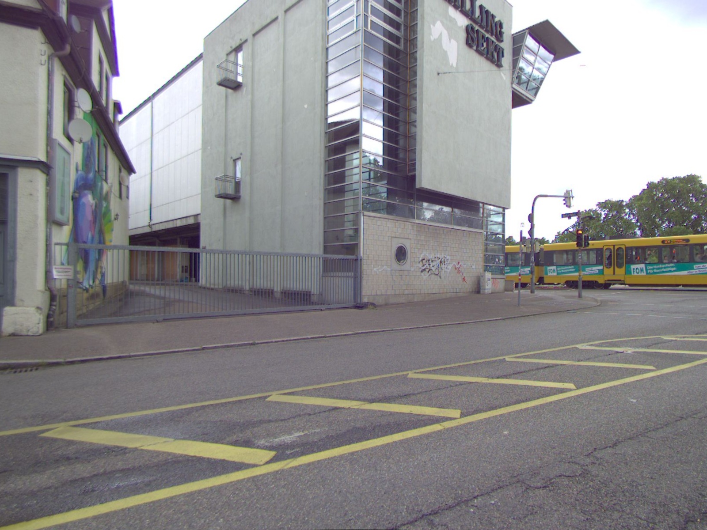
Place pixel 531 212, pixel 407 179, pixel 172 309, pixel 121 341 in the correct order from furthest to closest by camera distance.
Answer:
1. pixel 531 212
2. pixel 407 179
3. pixel 172 309
4. pixel 121 341

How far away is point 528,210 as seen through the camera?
26203mm

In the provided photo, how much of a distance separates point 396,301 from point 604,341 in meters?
9.90

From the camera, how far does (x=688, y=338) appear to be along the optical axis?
340 inches

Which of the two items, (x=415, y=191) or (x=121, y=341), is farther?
(x=415, y=191)

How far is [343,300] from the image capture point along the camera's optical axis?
16.8 m

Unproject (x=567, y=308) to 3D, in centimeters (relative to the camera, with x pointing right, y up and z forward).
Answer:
(773, -149, 1557)

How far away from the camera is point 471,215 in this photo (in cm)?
2354

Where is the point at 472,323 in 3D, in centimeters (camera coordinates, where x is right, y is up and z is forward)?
(323, -153, 1177)

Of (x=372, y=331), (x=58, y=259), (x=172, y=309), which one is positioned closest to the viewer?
(x=372, y=331)

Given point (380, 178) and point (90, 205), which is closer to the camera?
point (90, 205)

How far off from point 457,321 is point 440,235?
9.58 meters

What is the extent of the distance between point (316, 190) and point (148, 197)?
2567 cm

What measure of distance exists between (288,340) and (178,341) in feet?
7.32

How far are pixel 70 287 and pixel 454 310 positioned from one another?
11231mm

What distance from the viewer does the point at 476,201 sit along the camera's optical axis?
23.9m

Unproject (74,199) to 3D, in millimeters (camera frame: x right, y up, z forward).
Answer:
(-8265, 1869, 13086)

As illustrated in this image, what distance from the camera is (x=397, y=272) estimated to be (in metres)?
19.2

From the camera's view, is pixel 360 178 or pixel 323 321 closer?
pixel 323 321

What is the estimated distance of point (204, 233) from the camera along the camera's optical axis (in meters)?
27.3

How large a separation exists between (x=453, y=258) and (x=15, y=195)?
17.8 meters

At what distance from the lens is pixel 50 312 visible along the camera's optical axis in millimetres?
10380

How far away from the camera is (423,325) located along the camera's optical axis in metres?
11.4
